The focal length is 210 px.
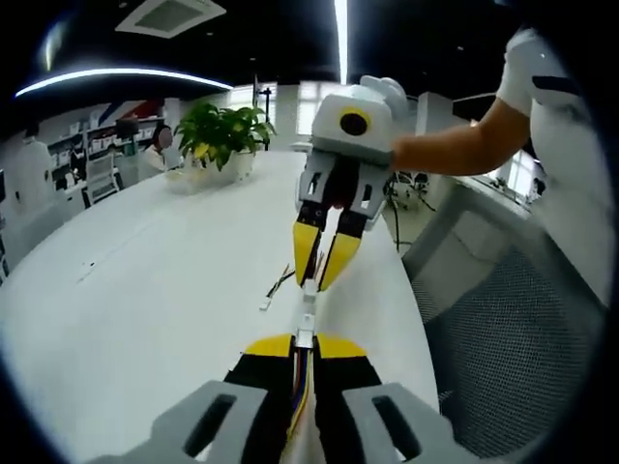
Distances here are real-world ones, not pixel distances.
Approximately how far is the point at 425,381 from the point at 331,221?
0.374 metres

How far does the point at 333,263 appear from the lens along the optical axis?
157 millimetres

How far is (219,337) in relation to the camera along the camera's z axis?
189mm

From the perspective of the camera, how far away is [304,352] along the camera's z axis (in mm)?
108

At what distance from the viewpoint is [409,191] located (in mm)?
3602

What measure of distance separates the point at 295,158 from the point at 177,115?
630.3 cm

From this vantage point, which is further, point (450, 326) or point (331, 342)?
point (450, 326)

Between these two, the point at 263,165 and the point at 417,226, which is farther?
the point at 417,226

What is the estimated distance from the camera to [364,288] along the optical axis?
0.910 feet

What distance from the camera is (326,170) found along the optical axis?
0.600 ft

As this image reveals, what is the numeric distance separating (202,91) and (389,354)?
713.3cm

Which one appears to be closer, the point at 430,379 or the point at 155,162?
the point at 430,379

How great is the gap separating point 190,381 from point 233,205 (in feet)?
1.502

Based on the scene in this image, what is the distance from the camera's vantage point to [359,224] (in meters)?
0.165

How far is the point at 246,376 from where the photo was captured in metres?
0.062

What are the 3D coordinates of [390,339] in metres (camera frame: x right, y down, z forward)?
(0.096, 0.115, 0.200)

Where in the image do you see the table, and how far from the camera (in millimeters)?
(145, 290), 227 millimeters

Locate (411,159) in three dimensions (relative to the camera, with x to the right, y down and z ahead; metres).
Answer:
(0.157, -0.120, 0.259)
